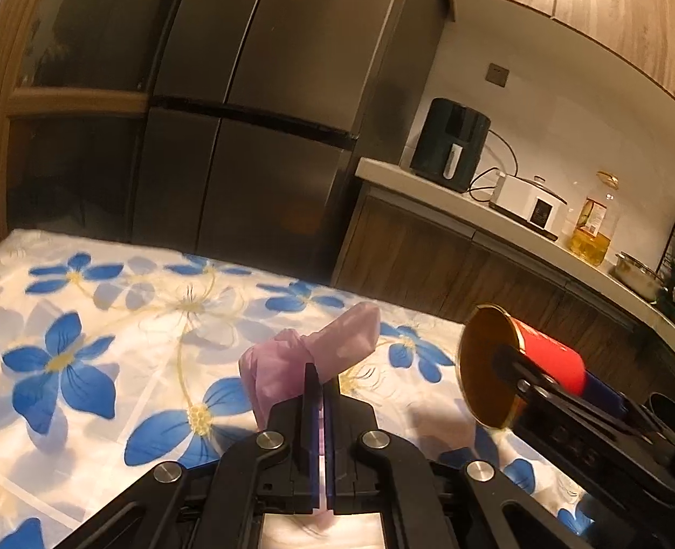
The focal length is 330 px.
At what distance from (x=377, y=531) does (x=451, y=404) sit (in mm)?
149

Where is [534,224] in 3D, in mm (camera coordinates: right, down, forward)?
(618, -164, 909)

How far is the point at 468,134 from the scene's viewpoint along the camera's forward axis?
3.275 feet

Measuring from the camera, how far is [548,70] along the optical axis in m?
0.981

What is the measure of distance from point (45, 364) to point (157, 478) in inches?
7.20

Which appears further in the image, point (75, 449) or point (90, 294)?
point (90, 294)

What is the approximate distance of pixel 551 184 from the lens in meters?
1.113

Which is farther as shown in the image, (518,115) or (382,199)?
(518,115)

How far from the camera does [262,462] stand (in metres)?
0.070

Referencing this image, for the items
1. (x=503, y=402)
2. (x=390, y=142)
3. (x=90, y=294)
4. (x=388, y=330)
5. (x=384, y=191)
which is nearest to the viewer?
(x=503, y=402)

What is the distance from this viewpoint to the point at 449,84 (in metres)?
1.152

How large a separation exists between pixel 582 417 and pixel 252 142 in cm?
83.5

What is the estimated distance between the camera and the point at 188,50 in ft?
2.470

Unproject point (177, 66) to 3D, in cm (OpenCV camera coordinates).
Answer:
(-47.1, -64.1, 78.1)

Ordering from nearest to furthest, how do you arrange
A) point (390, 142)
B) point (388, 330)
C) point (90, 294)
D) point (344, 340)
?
point (344, 340) < point (90, 294) < point (388, 330) < point (390, 142)

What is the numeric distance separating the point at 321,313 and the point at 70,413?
0.248m

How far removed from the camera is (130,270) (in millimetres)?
295

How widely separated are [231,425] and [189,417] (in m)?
0.027

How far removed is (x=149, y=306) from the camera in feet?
0.841

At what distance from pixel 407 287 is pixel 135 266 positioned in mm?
704

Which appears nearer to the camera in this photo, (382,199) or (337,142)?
(337,142)

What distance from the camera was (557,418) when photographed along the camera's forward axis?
0.336 ft

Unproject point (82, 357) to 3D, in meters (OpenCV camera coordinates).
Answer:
(-0.175, 0.055, 0.175)
